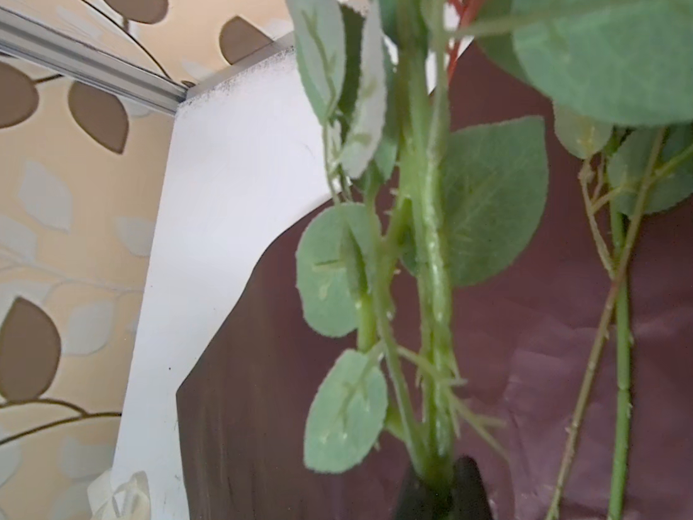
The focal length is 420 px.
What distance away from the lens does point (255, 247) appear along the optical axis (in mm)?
403

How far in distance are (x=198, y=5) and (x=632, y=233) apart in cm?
45.0

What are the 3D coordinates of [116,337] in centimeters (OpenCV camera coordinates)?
(-29.1, 9.4, 64.6)

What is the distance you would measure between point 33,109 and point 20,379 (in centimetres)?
29.6

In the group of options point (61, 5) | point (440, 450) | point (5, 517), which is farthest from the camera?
point (5, 517)

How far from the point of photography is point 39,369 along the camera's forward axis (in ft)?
1.969

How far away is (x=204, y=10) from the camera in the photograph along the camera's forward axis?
45.2cm

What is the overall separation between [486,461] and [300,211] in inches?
8.96

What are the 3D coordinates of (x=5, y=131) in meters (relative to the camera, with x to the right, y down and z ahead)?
(-0.376, -0.139, 0.577)

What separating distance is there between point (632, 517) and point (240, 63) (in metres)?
0.528

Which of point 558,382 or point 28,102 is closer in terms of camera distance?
point 558,382

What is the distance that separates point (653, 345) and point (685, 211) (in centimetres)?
5.3

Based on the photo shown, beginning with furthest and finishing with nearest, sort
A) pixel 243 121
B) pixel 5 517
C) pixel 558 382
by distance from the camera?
pixel 5 517 > pixel 243 121 > pixel 558 382

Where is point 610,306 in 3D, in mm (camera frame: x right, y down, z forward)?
(110, 18, 158)

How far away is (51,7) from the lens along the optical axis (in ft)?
1.699

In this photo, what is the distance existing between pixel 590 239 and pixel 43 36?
641 millimetres

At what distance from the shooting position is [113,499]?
1.651ft

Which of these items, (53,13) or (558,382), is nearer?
(558,382)

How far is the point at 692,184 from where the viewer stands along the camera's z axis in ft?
0.464

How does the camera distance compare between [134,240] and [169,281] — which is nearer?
[169,281]

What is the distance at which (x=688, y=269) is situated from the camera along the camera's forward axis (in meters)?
0.142

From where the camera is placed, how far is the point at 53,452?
610 millimetres

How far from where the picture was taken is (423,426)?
0.083 meters
